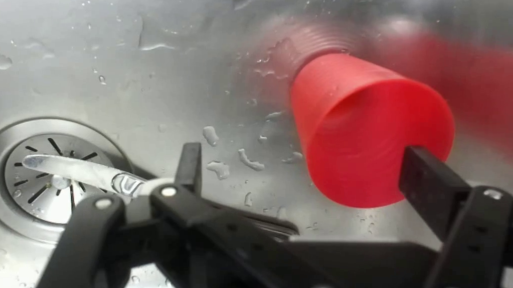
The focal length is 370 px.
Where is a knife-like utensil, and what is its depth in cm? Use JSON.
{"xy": [109, 179], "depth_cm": 27.3}
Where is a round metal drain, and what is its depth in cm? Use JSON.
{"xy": [31, 199], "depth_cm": 28.8}
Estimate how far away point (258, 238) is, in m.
0.088
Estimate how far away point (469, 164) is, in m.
0.295
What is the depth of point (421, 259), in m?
0.089
